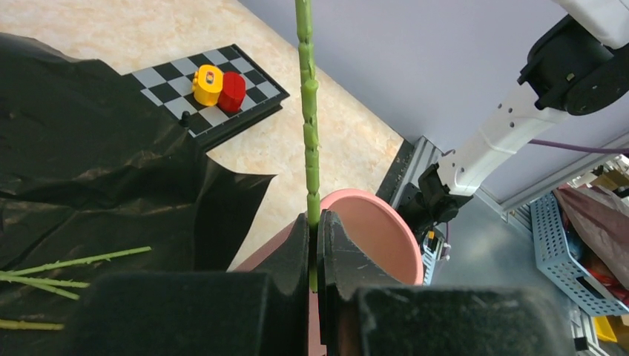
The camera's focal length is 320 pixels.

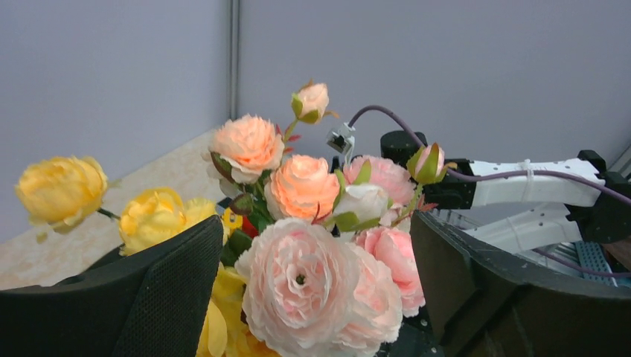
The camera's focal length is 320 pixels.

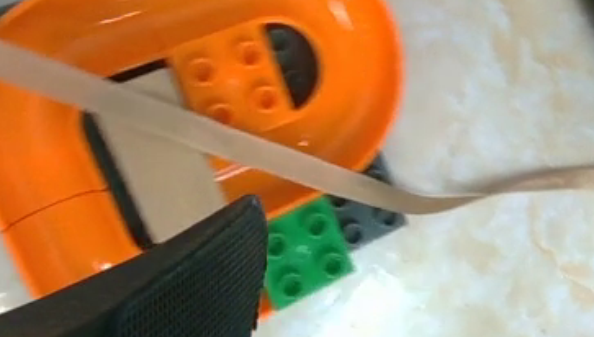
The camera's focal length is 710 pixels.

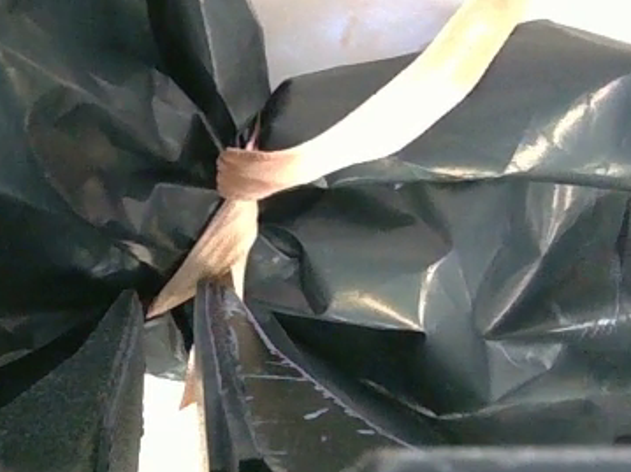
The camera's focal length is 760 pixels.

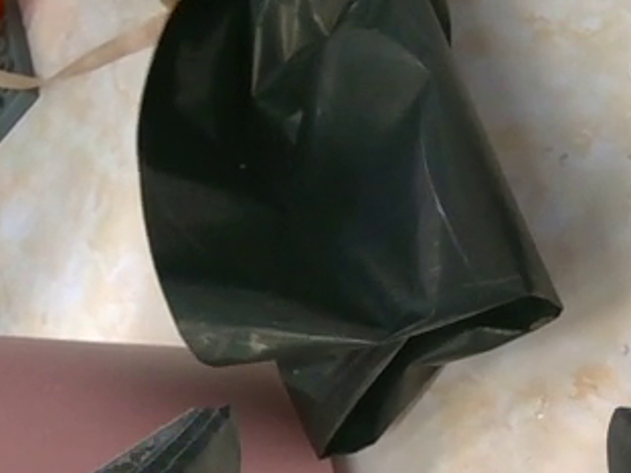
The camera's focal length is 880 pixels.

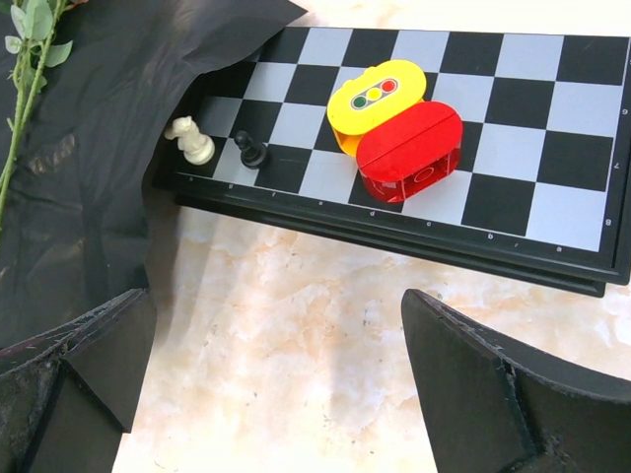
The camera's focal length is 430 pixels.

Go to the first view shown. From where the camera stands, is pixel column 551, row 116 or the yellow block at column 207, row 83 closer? pixel column 551, row 116
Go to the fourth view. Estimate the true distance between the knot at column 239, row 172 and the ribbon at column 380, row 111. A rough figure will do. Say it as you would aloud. three centimetres
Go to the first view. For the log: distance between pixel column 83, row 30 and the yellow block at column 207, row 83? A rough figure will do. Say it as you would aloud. twenty-four centimetres
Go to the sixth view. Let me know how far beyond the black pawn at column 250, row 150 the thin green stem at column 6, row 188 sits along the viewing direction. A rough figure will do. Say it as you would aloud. ten centimetres
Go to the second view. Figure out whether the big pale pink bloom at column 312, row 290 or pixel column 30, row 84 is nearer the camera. the big pale pink bloom at column 312, row 290
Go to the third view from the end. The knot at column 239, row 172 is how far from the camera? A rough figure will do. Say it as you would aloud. thirteen centimetres
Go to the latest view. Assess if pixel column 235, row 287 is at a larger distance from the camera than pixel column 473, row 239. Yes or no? yes
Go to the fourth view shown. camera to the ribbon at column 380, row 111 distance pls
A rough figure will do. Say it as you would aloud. thirteen centimetres
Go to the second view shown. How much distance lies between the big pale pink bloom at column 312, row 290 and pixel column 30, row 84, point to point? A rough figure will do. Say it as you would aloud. sixty-eight centimetres
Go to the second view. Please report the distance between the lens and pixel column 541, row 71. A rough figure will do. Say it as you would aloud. sixty-six centimetres
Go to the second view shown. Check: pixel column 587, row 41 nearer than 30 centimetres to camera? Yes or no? no
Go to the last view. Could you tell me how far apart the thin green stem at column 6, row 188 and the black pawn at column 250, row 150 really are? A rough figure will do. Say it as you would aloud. twenty-nine centimetres
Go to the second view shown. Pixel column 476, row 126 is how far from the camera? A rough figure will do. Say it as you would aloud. seventy-eight centimetres
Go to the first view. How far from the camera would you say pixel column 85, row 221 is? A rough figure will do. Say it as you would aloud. thirty-eight centimetres
